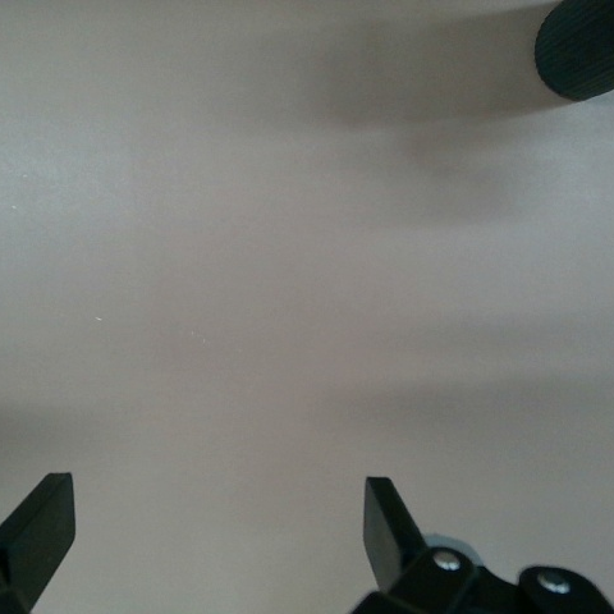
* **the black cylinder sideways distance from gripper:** 28.3 cm right
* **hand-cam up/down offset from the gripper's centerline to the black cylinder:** 24.0 cm up
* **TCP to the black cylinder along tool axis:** 24.9 cm
